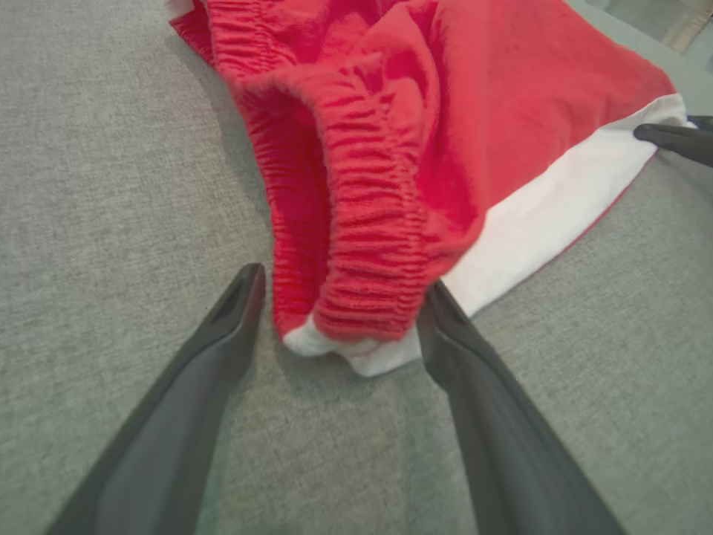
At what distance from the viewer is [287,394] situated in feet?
0.300

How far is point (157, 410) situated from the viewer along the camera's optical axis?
0.061 metres

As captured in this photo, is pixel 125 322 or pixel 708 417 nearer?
pixel 125 322

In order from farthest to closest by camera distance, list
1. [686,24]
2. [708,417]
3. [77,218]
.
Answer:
[686,24]
[708,417]
[77,218]

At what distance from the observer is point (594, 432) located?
11.3cm

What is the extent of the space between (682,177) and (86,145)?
292mm

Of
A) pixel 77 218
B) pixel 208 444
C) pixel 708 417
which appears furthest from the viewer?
pixel 708 417

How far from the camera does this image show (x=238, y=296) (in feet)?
0.291

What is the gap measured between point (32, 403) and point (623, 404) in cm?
16.5

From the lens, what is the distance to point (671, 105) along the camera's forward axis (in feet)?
0.696

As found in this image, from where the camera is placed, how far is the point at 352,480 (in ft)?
0.286

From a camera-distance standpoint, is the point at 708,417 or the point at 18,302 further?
the point at 708,417

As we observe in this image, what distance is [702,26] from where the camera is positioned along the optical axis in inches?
96.90

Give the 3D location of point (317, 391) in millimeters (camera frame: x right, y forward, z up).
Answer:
(-10, 94, -32)

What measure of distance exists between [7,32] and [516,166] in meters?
0.224

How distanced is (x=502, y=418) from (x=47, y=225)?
122 mm

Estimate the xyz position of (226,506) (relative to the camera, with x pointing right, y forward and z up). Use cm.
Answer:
(-2.8, 7.7, -5.2)

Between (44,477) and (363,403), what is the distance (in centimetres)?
7.3

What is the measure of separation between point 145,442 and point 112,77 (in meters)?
0.141

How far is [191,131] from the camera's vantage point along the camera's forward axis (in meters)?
0.126

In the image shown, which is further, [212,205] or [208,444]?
[212,205]

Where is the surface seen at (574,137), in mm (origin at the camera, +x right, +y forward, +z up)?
(107, 182, 64)

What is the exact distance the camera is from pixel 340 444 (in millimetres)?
90
